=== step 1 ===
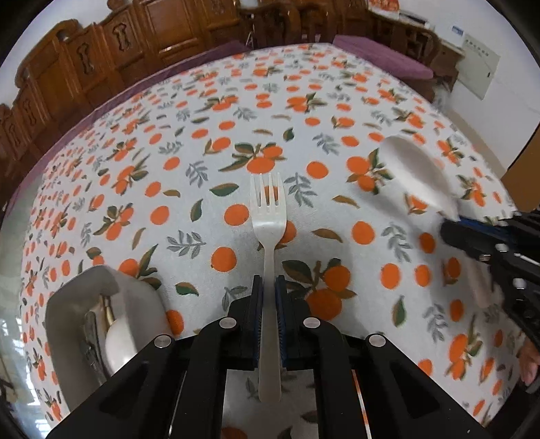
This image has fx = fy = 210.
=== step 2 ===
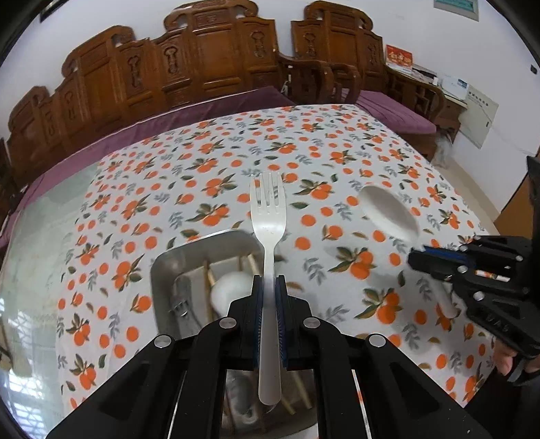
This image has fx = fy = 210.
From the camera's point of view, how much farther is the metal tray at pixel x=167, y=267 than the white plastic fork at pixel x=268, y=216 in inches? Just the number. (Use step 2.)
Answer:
2.5
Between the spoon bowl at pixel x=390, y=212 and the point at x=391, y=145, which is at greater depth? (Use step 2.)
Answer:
point at x=391, y=145
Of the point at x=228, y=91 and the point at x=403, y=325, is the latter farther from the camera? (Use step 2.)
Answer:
No
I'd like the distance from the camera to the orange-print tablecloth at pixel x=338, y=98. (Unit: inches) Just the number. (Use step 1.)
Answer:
10.3
